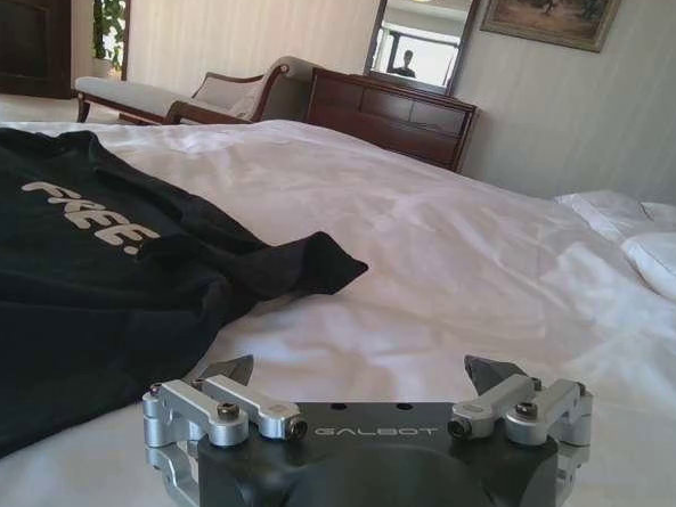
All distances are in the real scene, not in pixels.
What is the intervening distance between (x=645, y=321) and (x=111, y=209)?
621 mm

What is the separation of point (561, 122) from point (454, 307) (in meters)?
3.145

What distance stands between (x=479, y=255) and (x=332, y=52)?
3314 mm

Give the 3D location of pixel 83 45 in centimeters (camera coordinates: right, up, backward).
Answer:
(-266.5, 219.0, -468.5)

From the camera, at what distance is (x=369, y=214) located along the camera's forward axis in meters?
0.729

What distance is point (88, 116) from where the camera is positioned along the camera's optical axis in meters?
3.706

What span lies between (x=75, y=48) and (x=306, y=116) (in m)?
3.016

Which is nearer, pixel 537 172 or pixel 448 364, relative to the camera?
pixel 448 364

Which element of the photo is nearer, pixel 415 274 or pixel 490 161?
pixel 415 274

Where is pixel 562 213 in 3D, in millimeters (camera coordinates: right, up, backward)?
(610, 108, -1207)

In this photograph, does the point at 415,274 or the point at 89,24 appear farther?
the point at 89,24

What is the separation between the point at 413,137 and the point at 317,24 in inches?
52.36

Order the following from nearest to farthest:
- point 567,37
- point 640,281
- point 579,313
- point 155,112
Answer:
point 579,313 < point 640,281 < point 567,37 < point 155,112

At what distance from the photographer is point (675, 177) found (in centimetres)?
296.3

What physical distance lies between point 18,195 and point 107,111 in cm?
401.4

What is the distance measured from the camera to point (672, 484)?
0.270 m

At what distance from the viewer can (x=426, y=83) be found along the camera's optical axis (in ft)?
10.974

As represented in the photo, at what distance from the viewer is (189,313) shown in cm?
31.0

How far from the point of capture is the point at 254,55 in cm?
379.8

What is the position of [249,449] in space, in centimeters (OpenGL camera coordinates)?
(-2.3, -5.2, -11.6)

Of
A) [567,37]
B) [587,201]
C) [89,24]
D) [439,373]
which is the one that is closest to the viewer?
[439,373]

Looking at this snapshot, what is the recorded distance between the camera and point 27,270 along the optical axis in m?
0.337

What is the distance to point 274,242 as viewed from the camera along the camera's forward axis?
0.548 m
